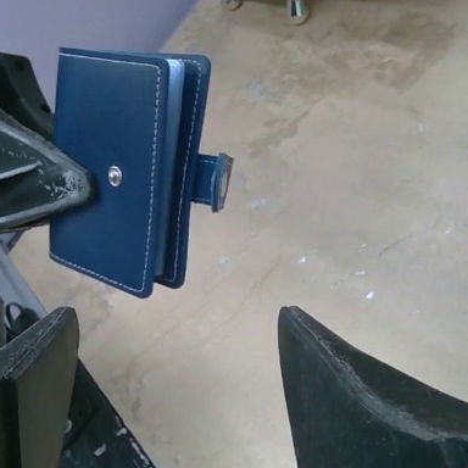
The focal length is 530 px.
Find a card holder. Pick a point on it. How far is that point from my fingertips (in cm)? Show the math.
Where the fingertips would meet: pixel (177, 316), depth ~ 15.0 cm
Card holder: pixel (132, 95), depth ~ 21.9 cm
Forward = object depth - fingertip depth = 21.9 - 15.0 = 6.9 cm
Right of the fingertips ~ -1.9 cm
Down from the fingertips ~ -8.4 cm
Distance = sqrt(forward**2 + right**2 + down**2) = sqrt(6.9**2 + (-1.9)**2 + (-8.4)**2) = 11.0 cm
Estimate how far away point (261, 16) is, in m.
0.65
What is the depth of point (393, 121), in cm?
47.2
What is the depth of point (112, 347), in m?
0.56
